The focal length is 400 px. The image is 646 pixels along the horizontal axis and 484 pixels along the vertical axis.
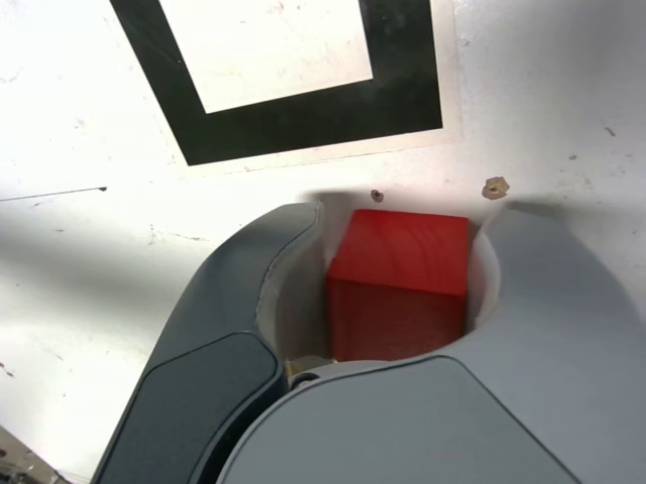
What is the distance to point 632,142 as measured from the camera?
107 mm

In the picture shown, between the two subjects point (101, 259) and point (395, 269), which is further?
point (101, 259)

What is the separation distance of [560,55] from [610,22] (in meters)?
0.011

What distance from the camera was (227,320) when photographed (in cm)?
7.8

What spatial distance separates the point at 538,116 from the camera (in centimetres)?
11.0

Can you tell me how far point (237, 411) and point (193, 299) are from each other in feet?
0.099

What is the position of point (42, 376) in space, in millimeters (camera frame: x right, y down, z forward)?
(-249, 120, 350)

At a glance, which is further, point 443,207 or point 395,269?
point 443,207

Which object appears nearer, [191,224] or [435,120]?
[435,120]

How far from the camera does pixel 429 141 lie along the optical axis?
0.123 m

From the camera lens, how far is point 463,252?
0.387ft

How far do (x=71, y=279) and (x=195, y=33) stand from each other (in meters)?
0.181

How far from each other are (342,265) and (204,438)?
0.224ft

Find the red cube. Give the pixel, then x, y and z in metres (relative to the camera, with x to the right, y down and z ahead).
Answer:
(399, 273), at (0.023, 0.009, 0.114)

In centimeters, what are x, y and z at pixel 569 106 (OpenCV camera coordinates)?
(6.8, -3.7, 10.6)

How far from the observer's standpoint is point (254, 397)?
2.54 inches

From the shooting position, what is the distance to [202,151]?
0.497 ft

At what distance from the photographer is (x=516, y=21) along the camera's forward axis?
99mm
